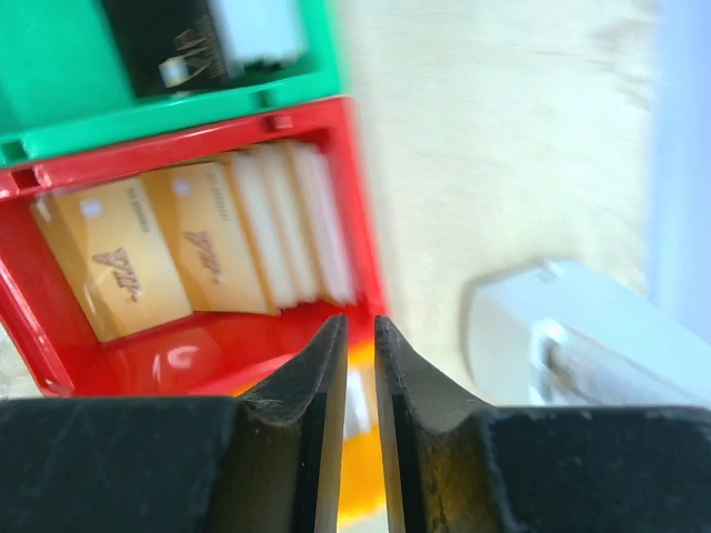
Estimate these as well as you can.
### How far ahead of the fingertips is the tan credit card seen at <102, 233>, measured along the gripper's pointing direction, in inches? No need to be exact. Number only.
3

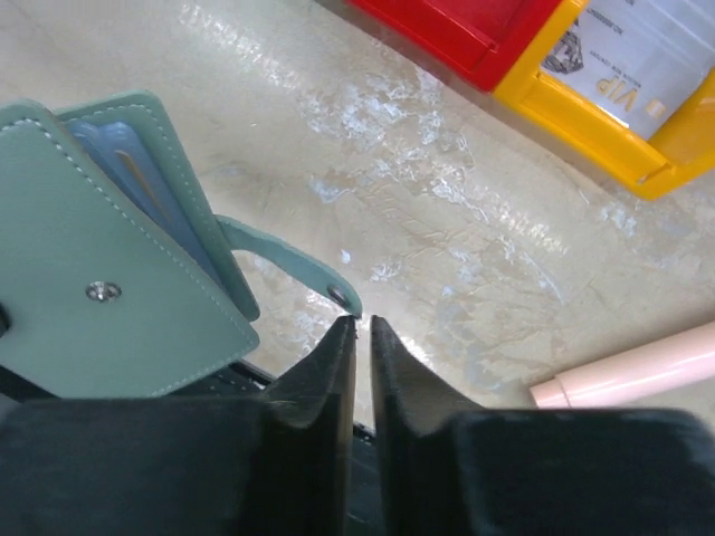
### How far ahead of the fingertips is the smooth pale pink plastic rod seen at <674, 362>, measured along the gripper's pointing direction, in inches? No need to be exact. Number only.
2

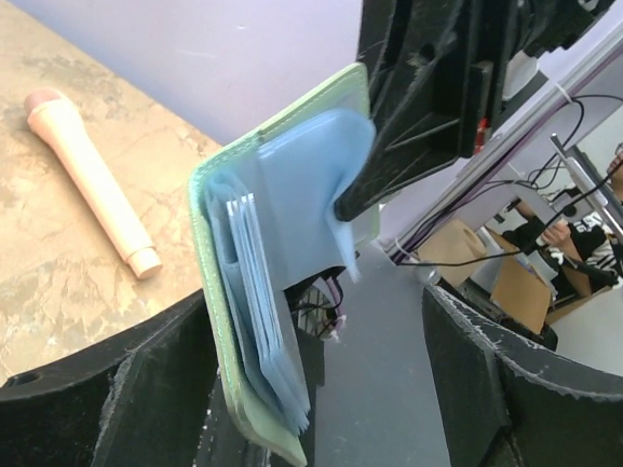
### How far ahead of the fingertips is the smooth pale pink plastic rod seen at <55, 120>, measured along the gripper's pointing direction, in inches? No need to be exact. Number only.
11

